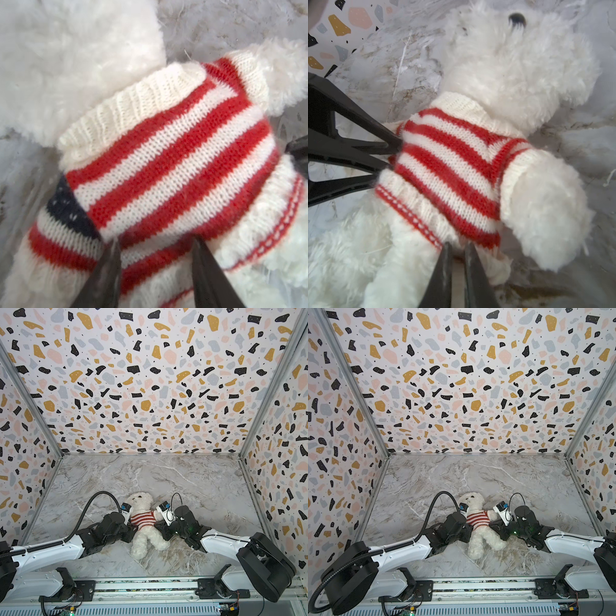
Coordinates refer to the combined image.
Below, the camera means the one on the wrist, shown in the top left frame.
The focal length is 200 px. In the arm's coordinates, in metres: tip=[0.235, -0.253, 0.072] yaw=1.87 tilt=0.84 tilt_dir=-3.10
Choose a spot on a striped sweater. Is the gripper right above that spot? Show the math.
Striped sweater: pixel (168, 158)
Spot straight below the gripper: (154, 254)
Gap right in the picture ≈ 0.001 m
Gap up in the picture ≈ 0.037 m
Picture right, in the arm's axes = (cos(yaw), sin(yaw)) = (cos(1.87), sin(1.87)) = (-0.295, 0.956)
Picture up, in the arm's axes = (-sin(yaw), cos(yaw)) = (-0.956, -0.295)
Move = gap right × picture right + gap up × picture up = 0.001 × (-0.295, 0.956) + 0.037 × (-0.956, -0.295) = (-0.036, -0.010) m
Target = tip + move = (0.235, -0.253) + (-0.036, -0.010) = (0.199, -0.263) m
Length of the move = √((-0.036)² + (-0.010)²) = 0.037 m
Lined up (within 0.02 m)? 0.037 ≥ 0.02, so no
